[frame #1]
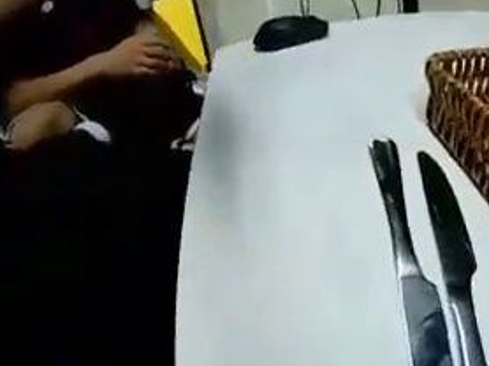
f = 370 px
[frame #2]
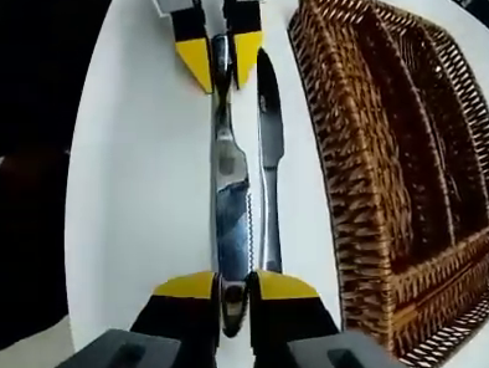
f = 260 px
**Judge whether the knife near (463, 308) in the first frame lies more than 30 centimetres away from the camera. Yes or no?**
No.

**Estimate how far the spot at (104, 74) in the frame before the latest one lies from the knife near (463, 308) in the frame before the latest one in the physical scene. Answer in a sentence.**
Going straight from the knife near (463, 308) in the frame before the latest one to the spot at (104, 74) in the frame before the latest one covers 74.3 centimetres.

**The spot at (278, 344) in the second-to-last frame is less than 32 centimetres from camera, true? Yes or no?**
Yes.

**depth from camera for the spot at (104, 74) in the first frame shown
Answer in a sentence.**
Measured from the camera, the spot at (104, 74) in the first frame shown is 70.4 centimetres away.

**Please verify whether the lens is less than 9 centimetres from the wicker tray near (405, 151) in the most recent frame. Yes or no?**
No.

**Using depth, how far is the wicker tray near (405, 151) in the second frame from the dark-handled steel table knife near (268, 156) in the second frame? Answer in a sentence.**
As the crow flies, the wicker tray near (405, 151) in the second frame to the dark-handled steel table knife near (268, 156) in the second frame is 12.7 centimetres.

